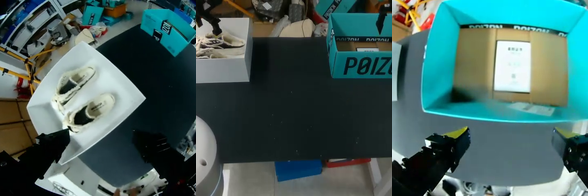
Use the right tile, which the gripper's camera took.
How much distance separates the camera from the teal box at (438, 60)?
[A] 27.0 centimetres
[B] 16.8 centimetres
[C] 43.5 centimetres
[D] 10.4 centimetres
A
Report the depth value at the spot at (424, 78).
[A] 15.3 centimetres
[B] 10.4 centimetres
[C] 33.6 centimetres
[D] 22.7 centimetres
D
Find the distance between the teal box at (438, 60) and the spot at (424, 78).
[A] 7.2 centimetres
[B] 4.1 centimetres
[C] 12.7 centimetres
A
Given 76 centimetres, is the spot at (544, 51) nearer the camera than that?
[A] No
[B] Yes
B
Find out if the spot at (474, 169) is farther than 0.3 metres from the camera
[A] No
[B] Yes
B
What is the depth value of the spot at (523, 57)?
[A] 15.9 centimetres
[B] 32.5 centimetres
B
